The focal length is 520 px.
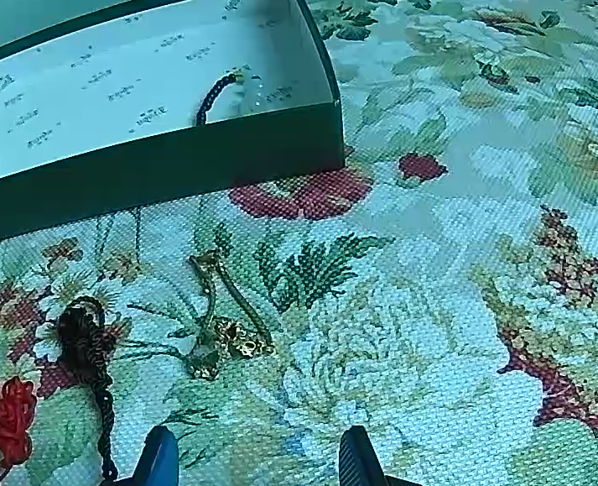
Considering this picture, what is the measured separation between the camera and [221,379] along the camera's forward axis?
0.165m

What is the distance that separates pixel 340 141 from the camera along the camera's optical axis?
0.721ft

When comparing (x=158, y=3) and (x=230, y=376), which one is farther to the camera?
(x=158, y=3)

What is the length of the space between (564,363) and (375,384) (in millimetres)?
66

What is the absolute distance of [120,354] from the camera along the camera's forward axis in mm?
177

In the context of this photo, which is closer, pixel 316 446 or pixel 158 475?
pixel 158 475

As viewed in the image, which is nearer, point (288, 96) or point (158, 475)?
point (158, 475)

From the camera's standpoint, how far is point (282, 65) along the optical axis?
0.306 meters

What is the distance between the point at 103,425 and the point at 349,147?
164 mm

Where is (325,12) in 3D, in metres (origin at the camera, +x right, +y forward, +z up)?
(0.022, 0.368, 0.177)

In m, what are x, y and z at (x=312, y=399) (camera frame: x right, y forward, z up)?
(0.005, 0.156, -0.048)

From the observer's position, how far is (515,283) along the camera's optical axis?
0.586 ft

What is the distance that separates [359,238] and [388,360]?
0.056 metres

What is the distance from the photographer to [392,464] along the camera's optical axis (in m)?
0.138

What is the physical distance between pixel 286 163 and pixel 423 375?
0.111 meters

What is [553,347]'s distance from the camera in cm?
15.8

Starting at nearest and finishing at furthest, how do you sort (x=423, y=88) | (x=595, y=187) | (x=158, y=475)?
(x=158, y=475) → (x=595, y=187) → (x=423, y=88)

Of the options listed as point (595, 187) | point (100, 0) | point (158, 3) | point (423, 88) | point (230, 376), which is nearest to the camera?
point (230, 376)

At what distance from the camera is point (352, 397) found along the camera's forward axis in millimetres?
155

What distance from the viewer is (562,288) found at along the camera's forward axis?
0.573 feet

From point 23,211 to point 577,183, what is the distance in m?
0.259

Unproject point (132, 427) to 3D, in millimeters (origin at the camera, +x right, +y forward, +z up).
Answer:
(-54, 155, -60)

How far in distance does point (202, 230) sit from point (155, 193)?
3.2cm
